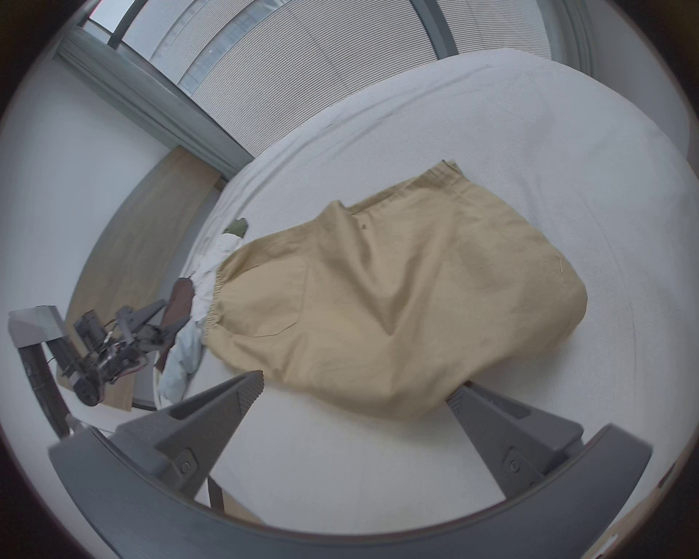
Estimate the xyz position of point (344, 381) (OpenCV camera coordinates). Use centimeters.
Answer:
(-0.3, 7.1, 12.4)

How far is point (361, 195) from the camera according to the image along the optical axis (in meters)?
0.276

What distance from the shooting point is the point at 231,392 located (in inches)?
2.42

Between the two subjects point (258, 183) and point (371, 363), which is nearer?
point (371, 363)

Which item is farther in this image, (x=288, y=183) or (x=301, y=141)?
(x=301, y=141)

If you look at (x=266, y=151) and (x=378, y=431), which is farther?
(x=266, y=151)

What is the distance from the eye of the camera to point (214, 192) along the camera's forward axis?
3.546 feet

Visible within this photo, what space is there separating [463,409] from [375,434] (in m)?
0.112

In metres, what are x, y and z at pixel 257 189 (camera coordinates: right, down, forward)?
(-0.314, -0.315, 0.579)

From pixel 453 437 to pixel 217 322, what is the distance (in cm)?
34.9

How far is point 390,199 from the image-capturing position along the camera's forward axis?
232 mm

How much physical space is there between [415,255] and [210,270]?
466 mm

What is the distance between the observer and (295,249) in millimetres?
285

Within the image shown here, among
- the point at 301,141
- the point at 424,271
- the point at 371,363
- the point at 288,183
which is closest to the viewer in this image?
the point at 371,363

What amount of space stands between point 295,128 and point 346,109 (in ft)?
1.985

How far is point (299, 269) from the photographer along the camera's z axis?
0.264 meters

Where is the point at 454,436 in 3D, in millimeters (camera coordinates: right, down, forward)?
(82, 121, 108)

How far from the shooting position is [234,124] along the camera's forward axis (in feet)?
2.903

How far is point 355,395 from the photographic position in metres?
0.115

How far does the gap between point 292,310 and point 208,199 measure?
1.311m

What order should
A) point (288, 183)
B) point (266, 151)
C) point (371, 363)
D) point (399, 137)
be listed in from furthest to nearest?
1. point (266, 151)
2. point (288, 183)
3. point (399, 137)
4. point (371, 363)

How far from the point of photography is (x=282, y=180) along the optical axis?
0.491 metres

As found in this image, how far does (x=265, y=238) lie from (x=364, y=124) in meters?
0.385
